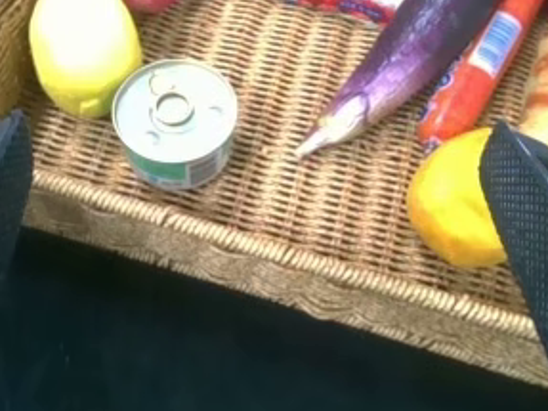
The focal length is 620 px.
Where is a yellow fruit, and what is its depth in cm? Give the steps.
Position in the image: (84, 41)
Endpoints: (33, 60), (137, 34)
Size in pixels = sqrt((137 - 33)**2 + (60 - 34)**2) = 107 px
Physical size ~ 5.9 cm
Distance = focal length * physical size / size in pixels = 620 * 5.9 / 107 = 34.2 cm
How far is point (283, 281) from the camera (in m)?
0.299
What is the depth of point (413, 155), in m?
0.369
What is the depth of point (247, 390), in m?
0.304
